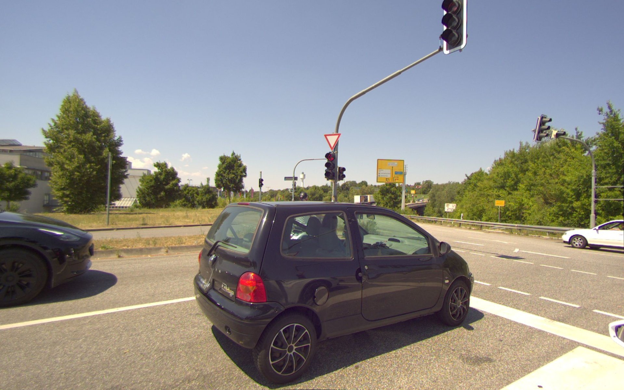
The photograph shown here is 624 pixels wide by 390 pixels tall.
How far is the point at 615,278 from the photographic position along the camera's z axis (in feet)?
22.1

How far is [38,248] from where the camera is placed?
164 inches

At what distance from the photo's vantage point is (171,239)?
28.5 ft

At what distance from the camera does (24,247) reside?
4.40m

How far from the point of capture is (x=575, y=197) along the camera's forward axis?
26739 mm

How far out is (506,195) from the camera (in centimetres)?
3831

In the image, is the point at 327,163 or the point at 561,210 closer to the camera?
the point at 327,163

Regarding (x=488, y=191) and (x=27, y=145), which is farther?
(x=27, y=145)

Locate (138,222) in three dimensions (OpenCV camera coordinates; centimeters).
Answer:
(-808, 108, 1467)

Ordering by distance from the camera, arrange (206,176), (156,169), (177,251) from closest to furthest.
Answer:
(177,251) < (156,169) < (206,176)

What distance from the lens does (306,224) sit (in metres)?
3.99

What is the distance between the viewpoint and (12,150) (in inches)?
2481

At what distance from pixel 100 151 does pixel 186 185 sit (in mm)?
43267

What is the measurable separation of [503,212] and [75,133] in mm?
41129

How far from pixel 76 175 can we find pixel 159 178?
18.6 metres

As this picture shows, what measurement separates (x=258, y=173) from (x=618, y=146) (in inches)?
1079

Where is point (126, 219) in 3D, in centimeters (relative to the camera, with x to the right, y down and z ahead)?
(-965, 108, 1641)

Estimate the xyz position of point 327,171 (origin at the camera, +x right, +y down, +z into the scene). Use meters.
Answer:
(0.57, -1.08, 13.98)

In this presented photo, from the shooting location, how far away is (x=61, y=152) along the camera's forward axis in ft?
69.7

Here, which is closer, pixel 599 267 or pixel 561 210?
pixel 599 267

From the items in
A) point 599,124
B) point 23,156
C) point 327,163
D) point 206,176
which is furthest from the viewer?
point 23,156

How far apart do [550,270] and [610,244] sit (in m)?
9.84

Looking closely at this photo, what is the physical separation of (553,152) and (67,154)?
4167 cm
